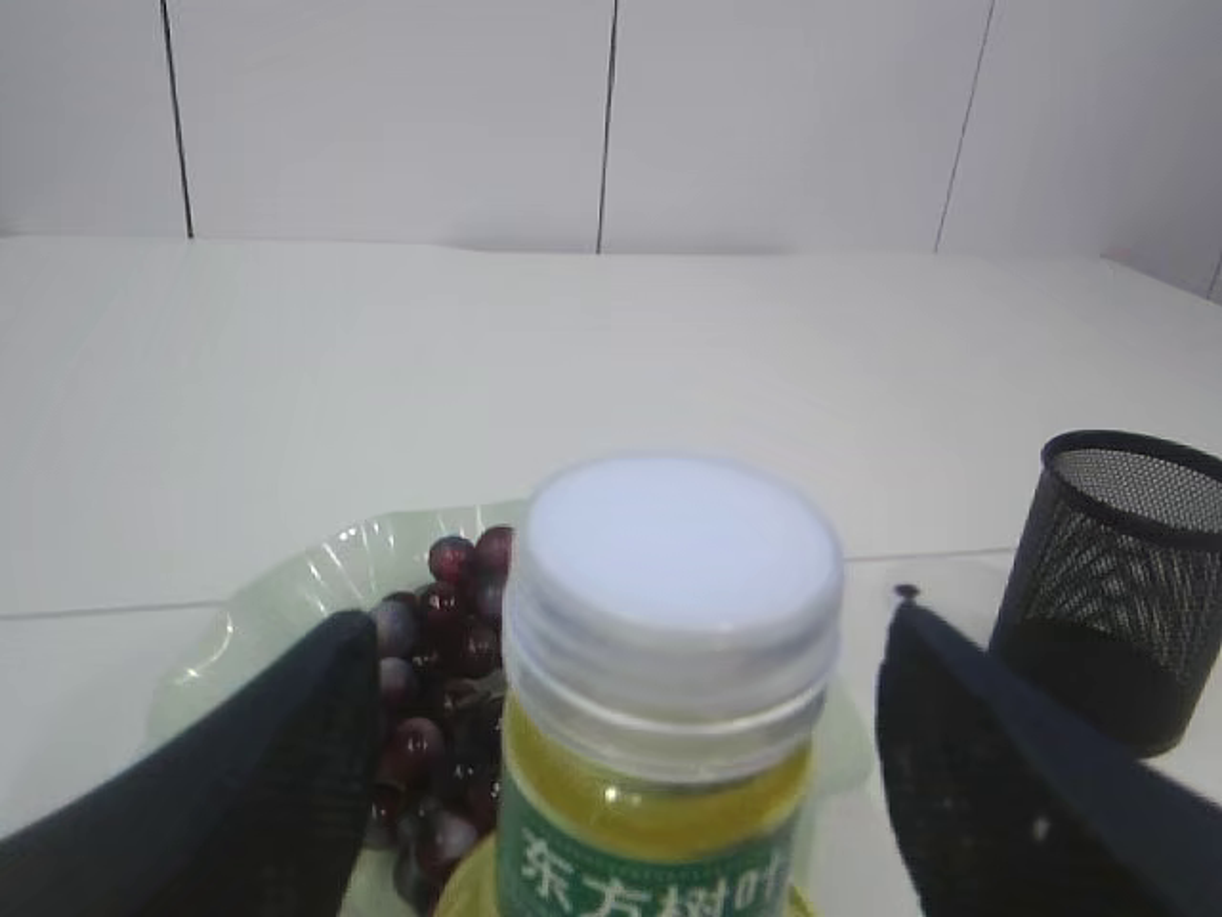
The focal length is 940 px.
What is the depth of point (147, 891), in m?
0.064
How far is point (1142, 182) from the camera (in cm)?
106.8
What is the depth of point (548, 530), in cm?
10.7
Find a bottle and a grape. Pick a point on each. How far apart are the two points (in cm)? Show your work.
Bottle: at (673, 593), depth ≈ 9.8 cm
Grape: at (451, 554), depth ≈ 34.0 cm
Offset in the image plane ≈ 7.0 cm
Depth offset = 34.0 − 9.8 = 24.2 cm
Straight-line distance = √(offset in the image plane² + depth offset²) = √(7.0² + 24.2²) = 25.2 cm
